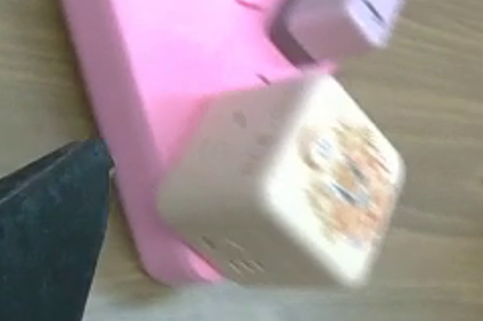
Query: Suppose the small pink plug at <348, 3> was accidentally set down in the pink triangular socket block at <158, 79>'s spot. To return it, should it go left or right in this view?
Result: right
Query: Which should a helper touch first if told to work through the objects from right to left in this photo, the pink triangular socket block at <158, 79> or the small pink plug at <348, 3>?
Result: the small pink plug
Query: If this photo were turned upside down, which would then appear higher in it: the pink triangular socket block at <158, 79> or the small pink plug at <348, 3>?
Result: the pink triangular socket block
